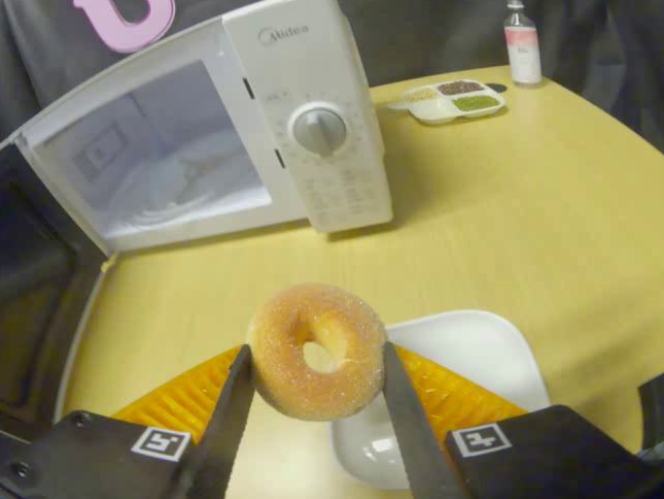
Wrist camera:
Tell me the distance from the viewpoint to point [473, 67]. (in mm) 597 mm
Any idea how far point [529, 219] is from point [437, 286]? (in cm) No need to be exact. 14 cm
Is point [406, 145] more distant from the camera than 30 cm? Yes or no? yes
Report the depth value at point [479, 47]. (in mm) 552 mm
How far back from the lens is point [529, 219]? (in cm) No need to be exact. 30 cm
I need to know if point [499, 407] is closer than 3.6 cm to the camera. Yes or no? no
